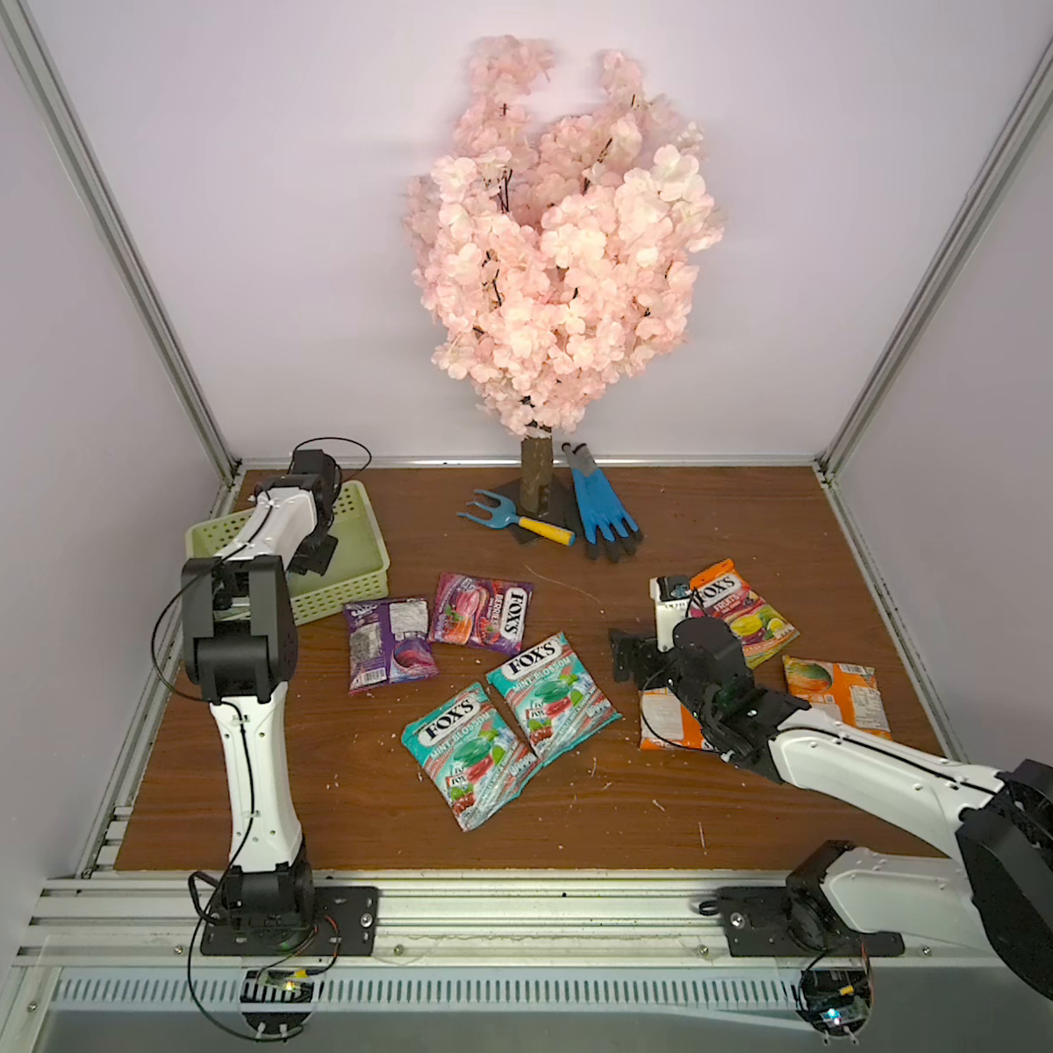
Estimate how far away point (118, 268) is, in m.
0.923
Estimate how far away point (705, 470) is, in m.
1.219
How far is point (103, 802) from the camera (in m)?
0.895
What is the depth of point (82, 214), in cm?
86.2
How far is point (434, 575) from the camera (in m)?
1.062
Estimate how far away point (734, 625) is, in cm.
98.3
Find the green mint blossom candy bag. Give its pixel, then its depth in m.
(554, 701), 0.908 m
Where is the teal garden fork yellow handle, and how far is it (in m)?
(499, 519), 1.141 m
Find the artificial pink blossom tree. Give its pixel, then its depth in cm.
(561, 235), 66.2 cm
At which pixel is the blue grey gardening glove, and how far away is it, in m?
(603, 521), 1.117 m
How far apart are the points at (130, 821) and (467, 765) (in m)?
0.448
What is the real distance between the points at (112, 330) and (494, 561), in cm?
71.4
